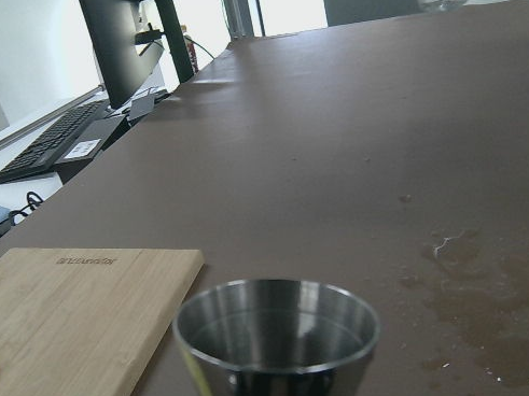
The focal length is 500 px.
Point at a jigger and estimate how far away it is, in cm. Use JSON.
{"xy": [278, 350], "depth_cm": 14.4}
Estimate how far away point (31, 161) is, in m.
1.11
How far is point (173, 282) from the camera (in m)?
0.45
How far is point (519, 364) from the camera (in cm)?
32.0
